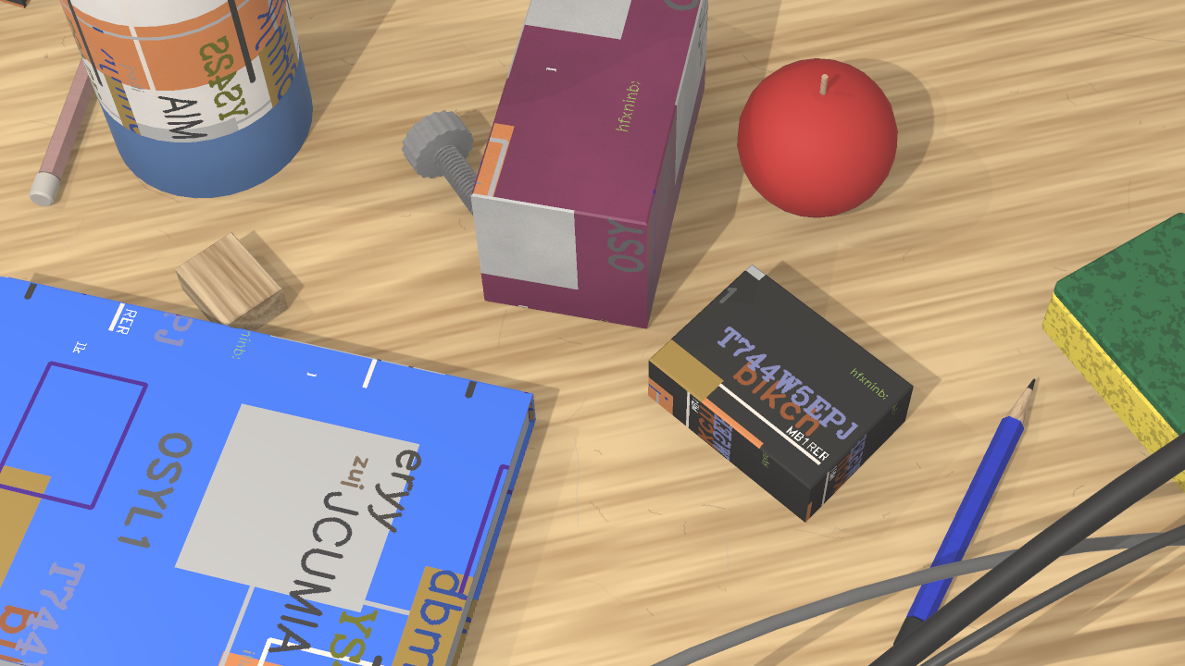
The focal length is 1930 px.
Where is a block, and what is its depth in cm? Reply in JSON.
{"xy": [231, 286], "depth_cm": 78.7}
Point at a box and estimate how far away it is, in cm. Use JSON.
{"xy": [779, 391], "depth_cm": 74.1}
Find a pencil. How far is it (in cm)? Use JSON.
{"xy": [62, 139], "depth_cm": 83.7}
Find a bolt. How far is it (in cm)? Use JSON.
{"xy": [442, 152], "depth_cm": 81.8}
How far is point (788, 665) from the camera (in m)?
0.715
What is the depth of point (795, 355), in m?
0.749
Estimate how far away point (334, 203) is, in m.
0.829
